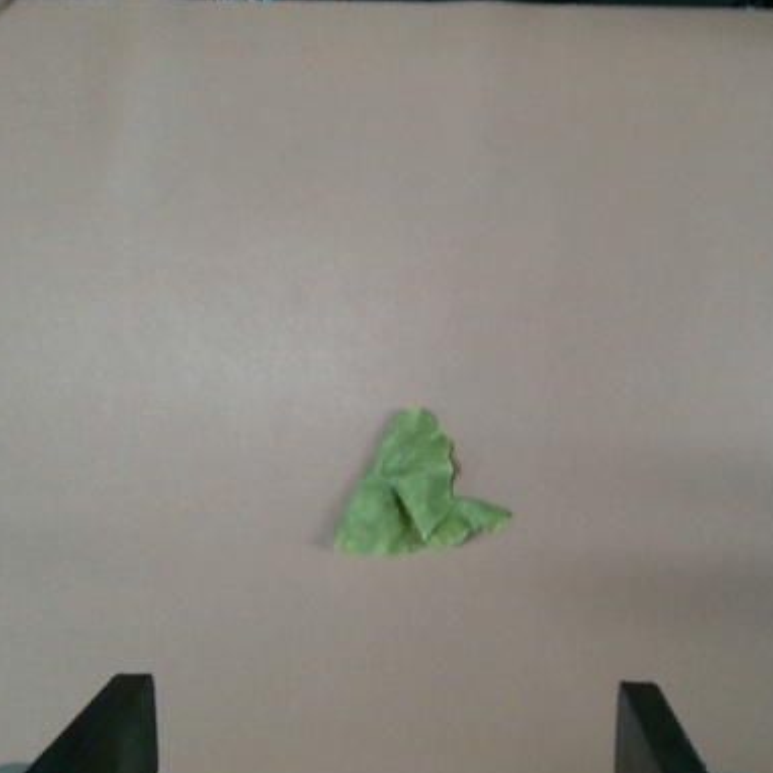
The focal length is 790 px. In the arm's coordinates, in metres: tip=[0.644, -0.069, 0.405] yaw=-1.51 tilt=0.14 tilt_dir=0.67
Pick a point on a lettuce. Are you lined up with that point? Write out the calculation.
Lettuce: at (415, 488)
Spot straight below the gripper: (468, 523)
Gap right in the image ≈ -0.035 m
Gap up in the image ≈ 0.026 m
Image right, in the arm's axes = (cos(yaw), sin(yaw)) = (cos(-1.51), sin(-1.51)) = (0.061, -0.998)
Image up, in the arm's axes = (-sin(yaw), cos(yaw)) = (0.998, 0.061)
Move = gap right · image right + gap up · image up = -0.035 · (0.061, -0.998) + 0.026 · (0.998, 0.061) = (0.024, 0.037) m
Goal = tip + move = (0.644, -0.069) + (0.024, 0.037) = (0.668, -0.032) m
Distance to move = √(0.024² + 0.037²) = 0.044 m
Lined up (within 0.02 m)? 0.044 ≥ 0.02, so no
